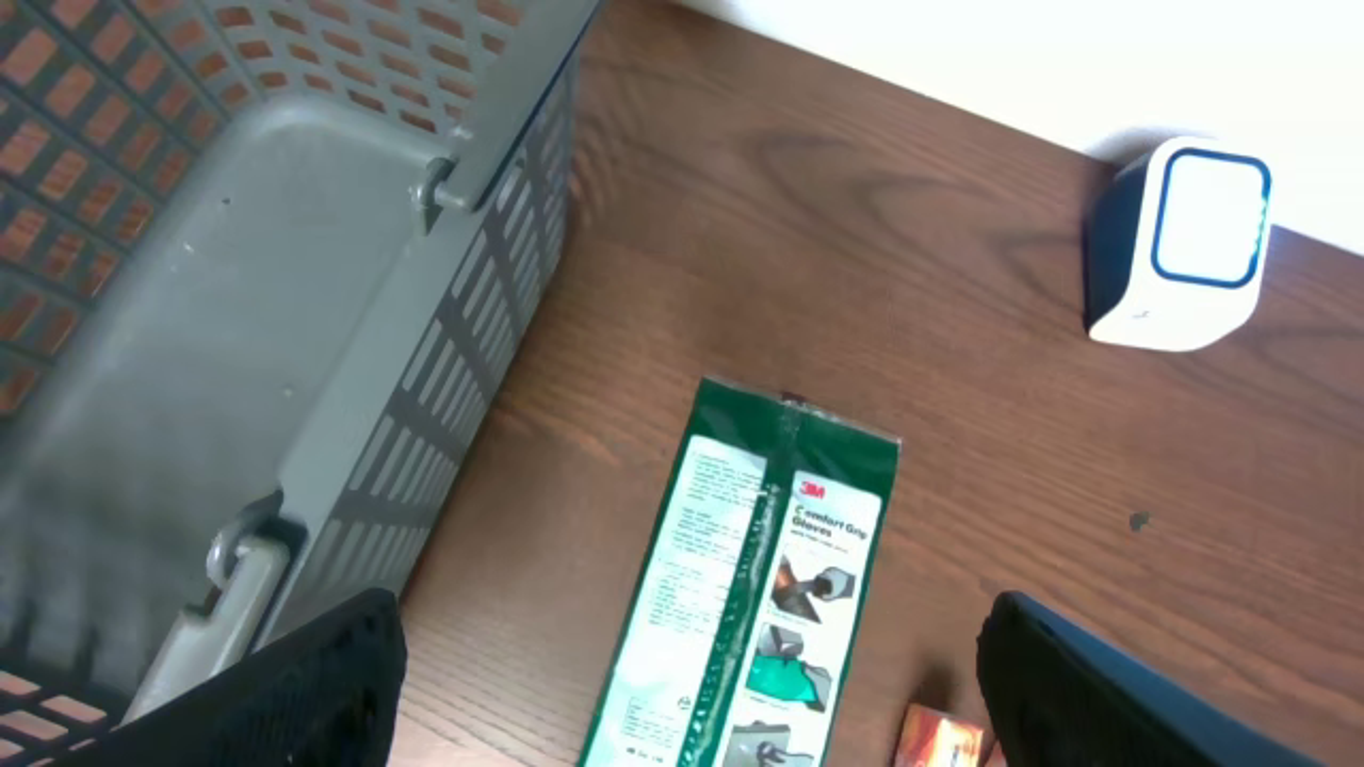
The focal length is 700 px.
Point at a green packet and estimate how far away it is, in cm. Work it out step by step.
Pixel: (727, 674)
Endpoints: (643, 568), (856, 636)
Size in pixels = sqrt((856 - 643)^2 + (636 - 568)^2) = 224 px
Real size: about 13.6 cm
Distance from the camera = focal length * real size / size in pixels = 700 * 13.6 / 224 = 42.5 cm
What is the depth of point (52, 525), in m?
0.38
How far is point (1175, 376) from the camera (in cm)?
49.4
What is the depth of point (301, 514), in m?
0.16
